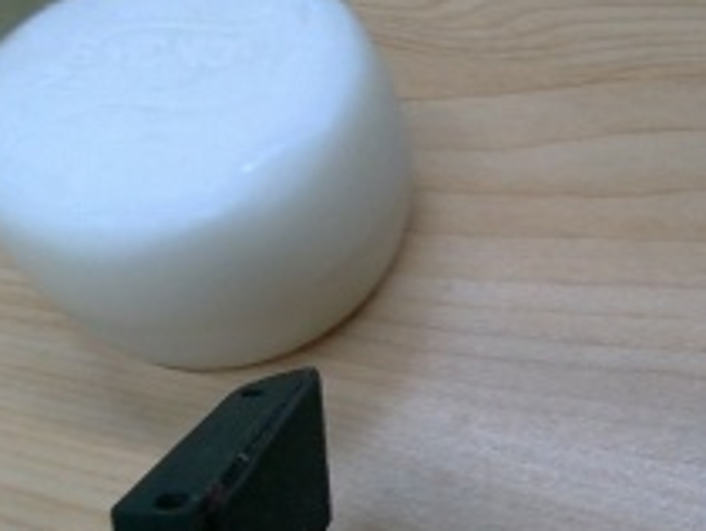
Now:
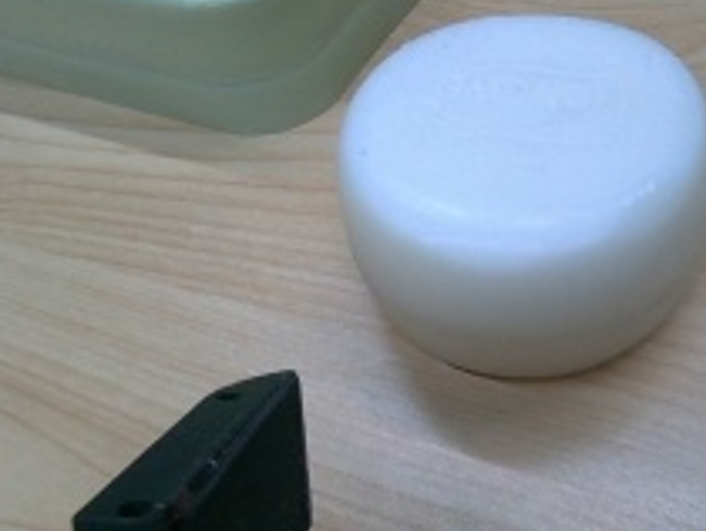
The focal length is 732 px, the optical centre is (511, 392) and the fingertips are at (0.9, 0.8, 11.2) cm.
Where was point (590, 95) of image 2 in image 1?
[234, 51]
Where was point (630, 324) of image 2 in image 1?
[310, 301]
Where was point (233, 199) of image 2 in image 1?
out of view
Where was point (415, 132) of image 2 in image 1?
[34, 105]
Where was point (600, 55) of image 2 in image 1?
[251, 5]
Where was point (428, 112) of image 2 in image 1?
[54, 82]
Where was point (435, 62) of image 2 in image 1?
[73, 24]
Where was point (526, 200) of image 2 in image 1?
[144, 173]
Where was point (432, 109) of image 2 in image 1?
[58, 78]
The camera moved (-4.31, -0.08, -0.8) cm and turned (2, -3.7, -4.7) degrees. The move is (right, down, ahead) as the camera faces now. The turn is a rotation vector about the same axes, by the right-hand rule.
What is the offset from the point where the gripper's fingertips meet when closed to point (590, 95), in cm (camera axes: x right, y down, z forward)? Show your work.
Same point in image 1: (234, 51)
Lens distortion: small
With the camera's turn undone = (234, 51) rotated by (-2, 3.7, 4.7) degrees = (317, 69)
Disparity in x = 317 - 590 = -273 px
Pixels from centre = 317 - 511 = -194 px
Depth = (focal length × move right - pixels from centre × move ahead) / disparity = (732 × (-4.31) - (-194) × (-0.8)) / (-273) = (-3154.92 - 155.2) / (-273) = -3310.12 / (-273) = 12.1 cm
Right of the camera = (x - centre x) × depth / focal length = (590 - 511) × 12.1 / 732 = 1.3 cm
Down from the camera = (y - centre y) × depth / focal length = (95 - 392) × 12.1 / 732 = -4.9 cm
Offset = (right, down, depth) - fingertips = (1.3, -4.9, 12.1) - (0.9, 0.8, 11.2) = (0.4, -5.7, 0.9) cm
Between the fingers? no
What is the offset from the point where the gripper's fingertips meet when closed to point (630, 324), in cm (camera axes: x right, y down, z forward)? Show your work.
Same point in image 1: (310, 301)
Lens distortion: small
With the camera's turn undone = (310, 301) rotated by (-2, 3.7, 4.7) degrees = (368, 314)
Disparity in x = 368 - 630 = -262 px
Pixels from centre = 368 - 511 = -143 px
Depth = (focal length × move right - pixels from centre × move ahead) / disparity = (732 × (-4.31) - (-143) × (-0.8)) / (-262) = (-3154.92 - 114.4) / (-262) = -3269.32 / (-262) = 12.5 cm
Right of the camera = (x - centre x) × depth / focal length = (630 - 511) × 12.5 / 732 = 2.0 cm
Down from the camera = (y - centre y) × depth / focal length = (324 - 392) × 12.5 / 732 = -1.2 cm
Offset = (right, down, depth) - fingertips = (2.0, -1.2, 12.5) - (0.9, 0.8, 11.2) = (1.1, -2.0, 1.3) cm
Between the fingers? no
